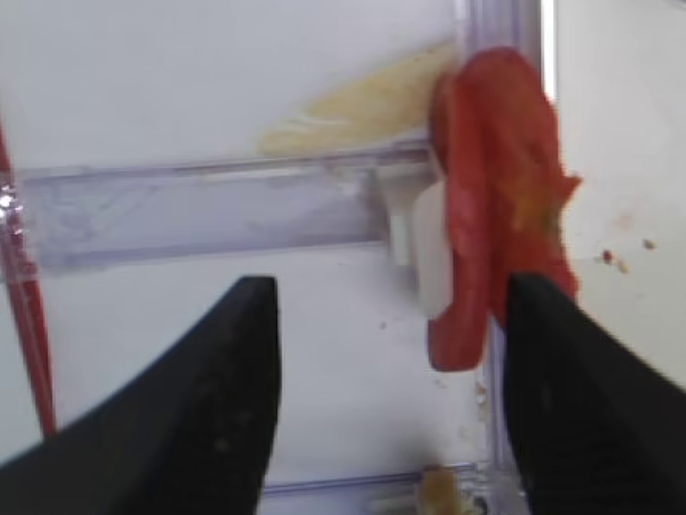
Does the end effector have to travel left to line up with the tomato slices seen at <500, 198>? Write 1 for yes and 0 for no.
0
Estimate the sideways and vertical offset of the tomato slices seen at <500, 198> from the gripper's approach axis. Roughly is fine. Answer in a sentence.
Move 1 inch to the right and 1 inch down.
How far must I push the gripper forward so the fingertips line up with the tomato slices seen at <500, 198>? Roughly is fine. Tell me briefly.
Still 4 inches.
